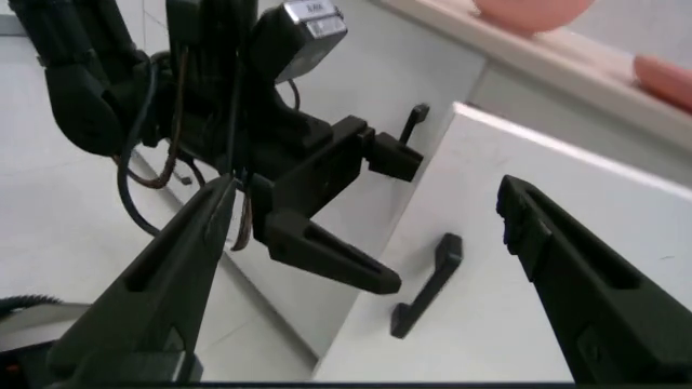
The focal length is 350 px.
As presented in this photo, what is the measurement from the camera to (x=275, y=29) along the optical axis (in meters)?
0.172

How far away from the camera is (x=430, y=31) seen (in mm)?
377

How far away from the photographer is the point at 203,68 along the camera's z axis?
198 millimetres

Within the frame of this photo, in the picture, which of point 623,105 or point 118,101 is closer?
point 118,101

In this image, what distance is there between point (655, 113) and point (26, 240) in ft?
3.967

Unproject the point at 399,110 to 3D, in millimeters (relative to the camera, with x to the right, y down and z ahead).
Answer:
(69, -106, 436)

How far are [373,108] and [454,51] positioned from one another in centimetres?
12.6

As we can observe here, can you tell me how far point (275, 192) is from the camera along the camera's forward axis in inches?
7.72

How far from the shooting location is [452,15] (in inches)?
13.69

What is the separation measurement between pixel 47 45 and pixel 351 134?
197 millimetres

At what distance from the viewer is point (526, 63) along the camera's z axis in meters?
0.319

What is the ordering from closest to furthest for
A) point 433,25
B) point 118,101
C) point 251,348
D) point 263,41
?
point 263,41 < point 118,101 < point 433,25 < point 251,348

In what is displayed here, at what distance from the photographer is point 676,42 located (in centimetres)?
68.1

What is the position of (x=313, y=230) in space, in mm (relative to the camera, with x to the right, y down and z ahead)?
(-16, 19, 192)

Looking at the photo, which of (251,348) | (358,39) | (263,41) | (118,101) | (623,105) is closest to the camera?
(263,41)

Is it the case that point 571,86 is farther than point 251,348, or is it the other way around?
point 251,348

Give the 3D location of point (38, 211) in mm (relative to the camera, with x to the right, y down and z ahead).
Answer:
(-817, 38, 943)

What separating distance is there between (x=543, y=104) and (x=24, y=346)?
29.00 inches

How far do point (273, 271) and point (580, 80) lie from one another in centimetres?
63.6

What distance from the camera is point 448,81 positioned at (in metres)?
0.385

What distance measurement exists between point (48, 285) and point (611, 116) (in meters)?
1.073

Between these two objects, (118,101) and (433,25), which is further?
(433,25)

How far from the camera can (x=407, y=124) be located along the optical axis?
0.411 meters
